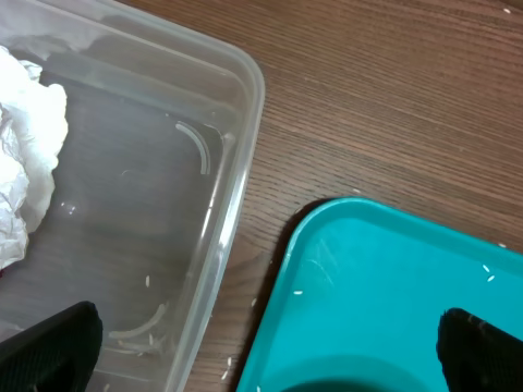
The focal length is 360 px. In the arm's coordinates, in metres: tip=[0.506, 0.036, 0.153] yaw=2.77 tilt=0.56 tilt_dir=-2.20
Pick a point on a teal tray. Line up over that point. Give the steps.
Teal tray: at (380, 268)
Spot straight below the gripper: (233, 263)
Gap right in the image ~ 0.108 m
Gap up in the image ~ -0.004 m
Image right, in the arm's axes = (cos(yaw), sin(yaw)) = (cos(2.77), sin(2.77)) = (-0.932, 0.363)
Image up, in the arm's axes = (-sin(yaw), cos(yaw)) = (-0.363, -0.932)
Move = gap right * image right + gap up * image up = 0.108 * (-0.932, 0.363) + (-0.004) * (-0.363, -0.932) = (-0.099, 0.043) m
Target = tip + move = (0.506, 0.036) + (-0.099, 0.043) = (0.407, 0.079) m
Distance to move = sqrt((-0.099)**2 + 0.043**2) = 0.108 m
Lined up to begin with (within 0.02 m)? 0.108 >= 0.02, so no
